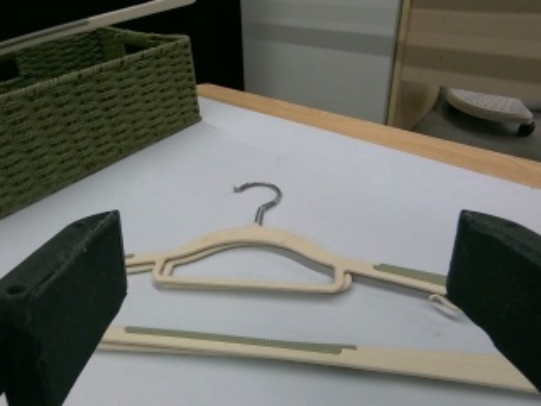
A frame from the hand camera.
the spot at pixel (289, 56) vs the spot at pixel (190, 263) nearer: The spot at pixel (190, 263).
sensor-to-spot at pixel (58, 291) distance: 6.2 cm.
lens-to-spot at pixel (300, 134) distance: 49.8 cm.
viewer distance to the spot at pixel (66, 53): 60.3 cm.
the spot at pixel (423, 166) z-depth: 41.6 cm.
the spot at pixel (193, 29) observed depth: 136.4 cm.
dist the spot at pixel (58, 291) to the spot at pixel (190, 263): 25.9 cm.
